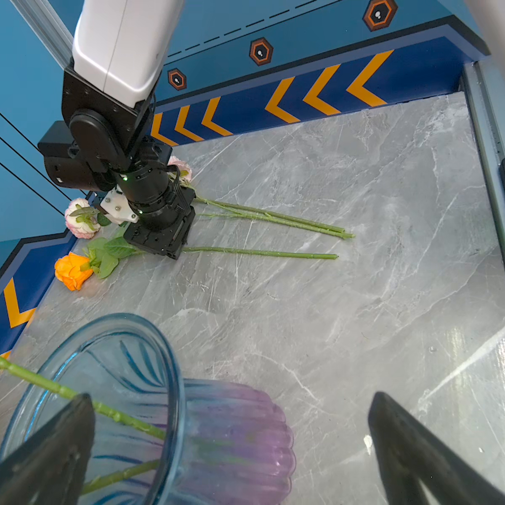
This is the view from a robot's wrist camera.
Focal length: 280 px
The orange bloom seen at (70, 272) — how wide is it in reality? [millimeters] Tell me briefly.

Looks like 55 mm.

the depth at the orange bloom seen at (70, 272)? [millimeters] Tell me briefly.

Somewhere near 503 mm.

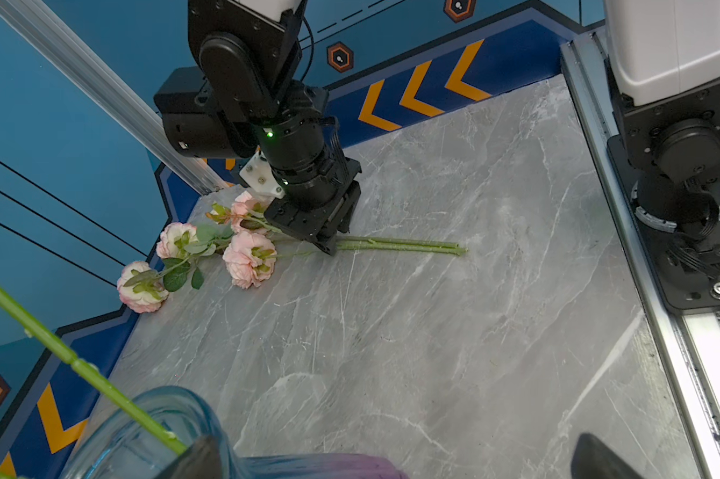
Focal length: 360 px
The small pink flower seen at (250, 254) — how wide is it in reality? [millimeters] Tell me briefly.

Looks like 69 mm.

the depth at the small pink flower seen at (250, 254)? [millimeters] Tell me briefly.

Somewhere near 495 mm.

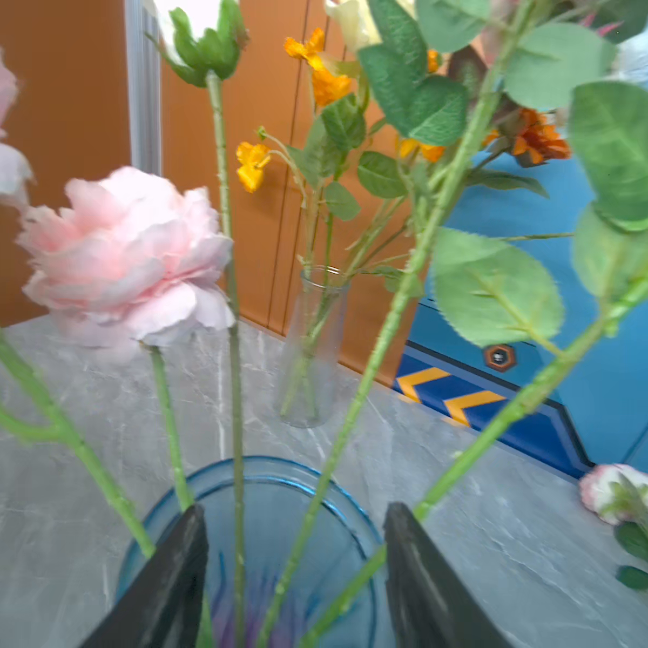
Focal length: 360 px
The pink bloom seen at (130, 255) — how wide is it in reality? [millimeters] Tell me briefly.

Looks like 64 mm.

the depth at the green flower stem seen at (213, 79)? [millimeters] Tell me briefly.

Somewhere near 184 mm.

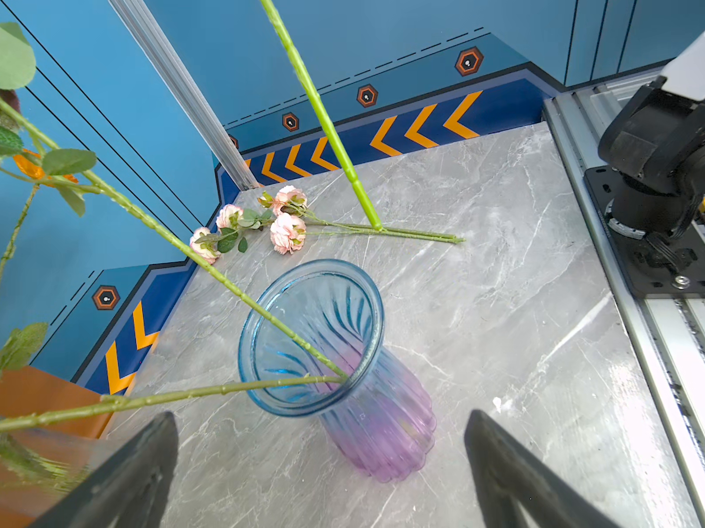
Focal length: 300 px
the depth at the vase seen at (316, 298)? [millimeters] Tell me briefly.

Somewhere near 223 mm.

